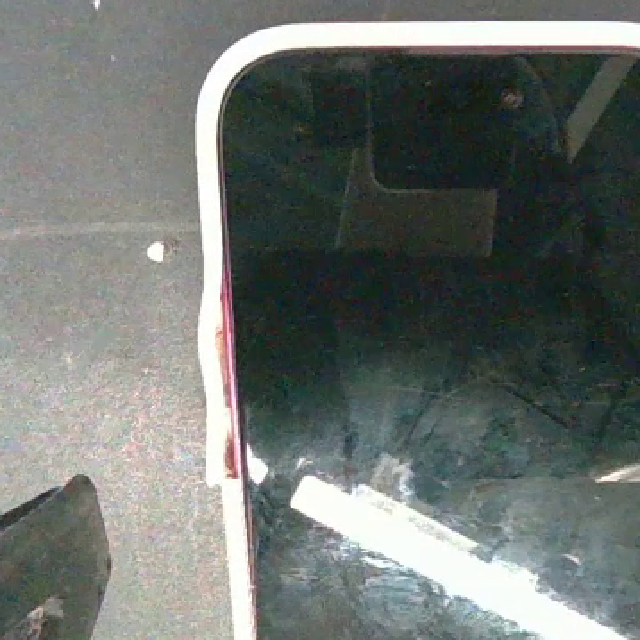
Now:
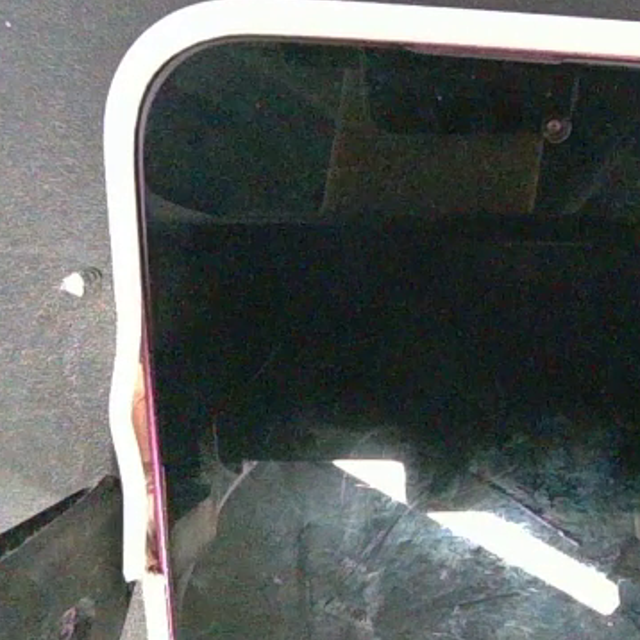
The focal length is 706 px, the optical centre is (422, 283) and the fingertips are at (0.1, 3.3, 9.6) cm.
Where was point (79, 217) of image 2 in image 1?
[161, 199]
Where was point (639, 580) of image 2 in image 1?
[615, 454]
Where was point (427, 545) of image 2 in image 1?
[445, 436]
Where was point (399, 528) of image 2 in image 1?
[422, 422]
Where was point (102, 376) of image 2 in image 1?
[177, 326]
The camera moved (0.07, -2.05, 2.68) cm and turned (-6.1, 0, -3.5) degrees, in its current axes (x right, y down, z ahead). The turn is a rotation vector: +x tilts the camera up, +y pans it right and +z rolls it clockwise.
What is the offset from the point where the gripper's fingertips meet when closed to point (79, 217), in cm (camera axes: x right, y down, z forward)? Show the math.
In image 1: (161, 199)
Lens distortion: small
Corrected for the turn = (161, 199) rotated by (6.1, 0, 3.5) degrees = (164, 105)
Shift in y = 105 - 217 = -112 px
Pixels from centre = 105 - 283 = -178 px
Depth = (focal length · move down - pixels from centre · move ahead) / shift = (706 · (-2.05) - (-178) · 2.68) / (-112) = (-1447.3 - (-477.04)) / (-112) = -970.26 / (-112) = 8.7 cm
Right of the camera = (x - centre x) · depth / focal length = (79 - 422) · 8.7 / 706 = -4.2 cm
Down from the camera = (y - centre y) · depth / focal length = (217 - 283) · 8.7 / 706 = -0.8 cm
From the fingertips = (right, down, depth) - fingertips = (-4.2, -0.8, 8.7) - (0.1, 3.3, 9.6) = (-4.3, -4.1, -0.9) cm
Between the fingers? no
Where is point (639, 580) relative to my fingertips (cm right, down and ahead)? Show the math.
In image 1: (615, 454)
Lens distortion: small
Corrected for the turn = (615, 454) rotated by (6.1, 0, 3.5) degrees = (603, 387)
Shift in y = 387 - 580 = -193 px
Pixels from centre = 387 - 283 = 104 px
Depth = (focal length · move down - pixels from centre · move ahead) / shift = (706 · (-2.05) - 104 · 2.68) / (-193) = (-1447.3 - 278.72) / (-193) = -1726.02 / (-193) = 8.9 cm
Right of the camera = (x - centre x) · depth / focal length = (639 - 422) · 8.9 / 706 = 2.7 cm
Down from the camera = (y - centre y) · depth / focal length = (580 - 283) · 8.9 / 706 = 3.7 cm
From the fingertips = (right, down, depth) - fingertips = (2.7, 3.7, 8.9) - (0.1, 3.3, 9.6) = (2.6, 0.4, -0.7) cm
Between the fingers? maybe
